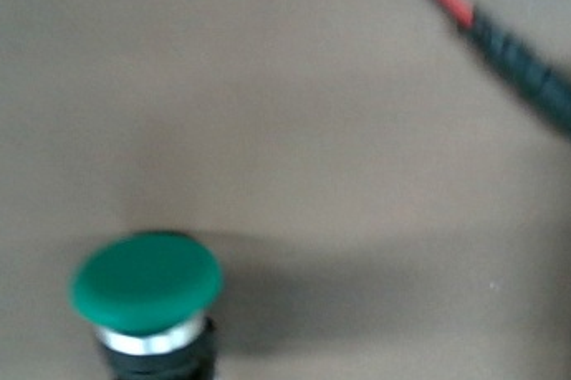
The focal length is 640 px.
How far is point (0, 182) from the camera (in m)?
0.179
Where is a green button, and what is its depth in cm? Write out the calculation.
Position in the image: (144, 285)
Edges: (73, 284), (220, 284)
Size in the image = 220 − 73 = 147 px
Physical size ≈ 3.9 cm
Depth = focal length × physical size ÷ size in the image = 640 × 3.9 ÷ 147 = 17.0 cm
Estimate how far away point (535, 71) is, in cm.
16.0
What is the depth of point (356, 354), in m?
0.204
